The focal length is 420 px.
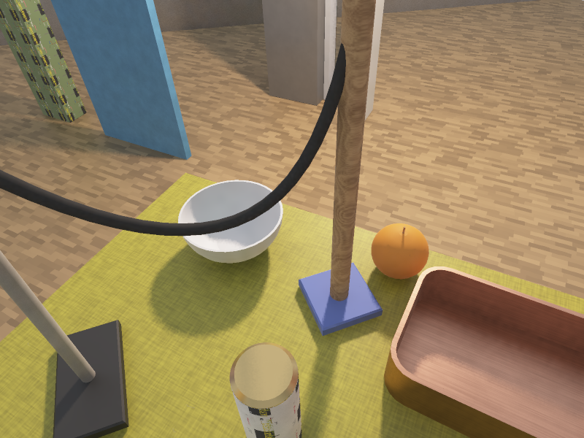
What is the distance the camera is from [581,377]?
439mm

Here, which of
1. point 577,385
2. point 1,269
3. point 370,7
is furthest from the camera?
point 577,385

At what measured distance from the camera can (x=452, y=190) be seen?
77.05 inches

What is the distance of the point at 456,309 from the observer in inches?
19.88

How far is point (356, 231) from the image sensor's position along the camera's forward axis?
1.997 feet

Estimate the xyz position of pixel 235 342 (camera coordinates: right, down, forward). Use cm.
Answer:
(-6.6, 14.4, 48.7)

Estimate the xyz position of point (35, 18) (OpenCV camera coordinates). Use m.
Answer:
(-1.329, -1.038, 2.169)

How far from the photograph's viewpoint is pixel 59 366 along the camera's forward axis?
458 mm

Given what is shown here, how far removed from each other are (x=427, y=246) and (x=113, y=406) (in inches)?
15.46

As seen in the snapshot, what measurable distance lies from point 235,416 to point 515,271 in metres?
1.488

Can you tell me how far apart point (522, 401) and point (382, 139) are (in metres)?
1.977

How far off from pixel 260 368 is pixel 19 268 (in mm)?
1766

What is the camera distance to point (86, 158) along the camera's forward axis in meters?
2.253

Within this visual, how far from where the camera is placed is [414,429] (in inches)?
16.21

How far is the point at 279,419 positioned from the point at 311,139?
22.3 cm

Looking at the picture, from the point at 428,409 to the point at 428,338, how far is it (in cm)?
8.8

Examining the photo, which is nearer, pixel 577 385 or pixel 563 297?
pixel 577 385

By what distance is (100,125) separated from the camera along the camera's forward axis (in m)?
2.494

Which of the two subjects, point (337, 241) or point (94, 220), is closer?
point (94, 220)

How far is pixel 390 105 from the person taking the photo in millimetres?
2539

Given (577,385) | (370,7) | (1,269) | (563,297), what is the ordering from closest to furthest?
1. (370,7)
2. (1,269)
3. (577,385)
4. (563,297)

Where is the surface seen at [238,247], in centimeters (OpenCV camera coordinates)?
(-7.6, 4.0, 59.0)
